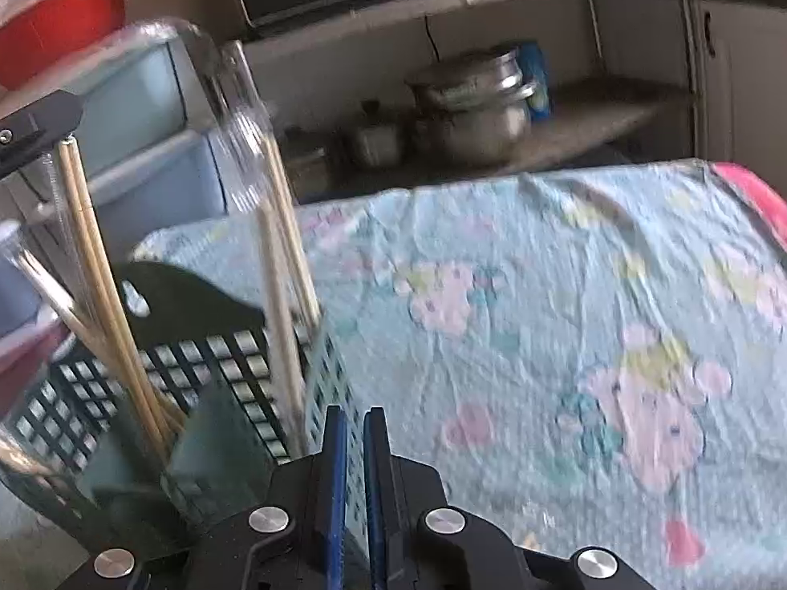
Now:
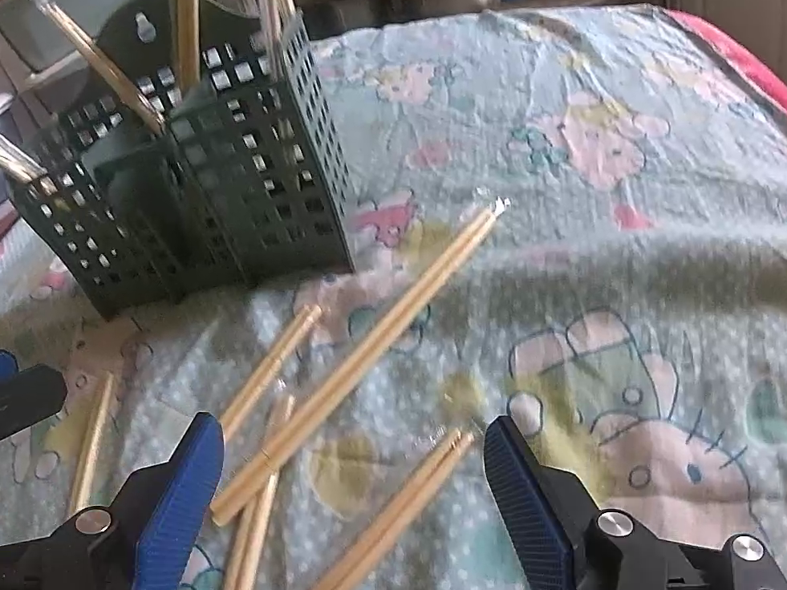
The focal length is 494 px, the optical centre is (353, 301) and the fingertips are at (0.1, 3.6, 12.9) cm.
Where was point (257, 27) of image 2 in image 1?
[265, 324]
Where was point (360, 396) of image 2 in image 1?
out of view
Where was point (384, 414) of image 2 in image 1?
out of view
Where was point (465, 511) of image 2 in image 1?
out of view
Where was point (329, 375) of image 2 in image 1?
out of view
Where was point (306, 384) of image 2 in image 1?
out of view
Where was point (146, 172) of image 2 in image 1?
[148, 499]
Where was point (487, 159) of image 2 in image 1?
[533, 441]
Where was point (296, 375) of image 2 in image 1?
out of view
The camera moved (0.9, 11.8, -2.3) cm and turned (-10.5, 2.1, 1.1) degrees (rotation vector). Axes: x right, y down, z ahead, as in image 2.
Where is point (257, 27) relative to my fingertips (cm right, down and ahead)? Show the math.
Same point in image 1: (265, 324)
Lens distortion: too large to triangulate
Estimated depth ≈ 23.2 cm
Right of the camera ≈ -5.1 cm
Down from the camera ≈ -14.7 cm
Offset = (right, down, depth) − fingertips = (-5.1, -14.7, 23.2) − (0.1, 3.6, 12.9) = (-5.2, -18.3, 10.3) cm
Would closing now pinch that exact spot? no
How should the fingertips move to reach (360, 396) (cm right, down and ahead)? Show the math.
Same point in image 1: out of view, so can't triangulate
Estimated depth ≈ 20.0 cm
Right of the camera = (x − centre x) × depth / focal length = (360 − 353) × 20.0 / 494 = 0.3 cm
Down from the camera = (y − centre y) × depth / focal length = (396 − 301) × 20.0 / 494 = 3.8 cm
Offset = (right, down, depth) − fingertips = (0.3, 3.8, 20.0) − (0.1, 3.6, 12.9) = (0.2, 0.2, 7.1) cm
Would closing now pinch that exact spot? no
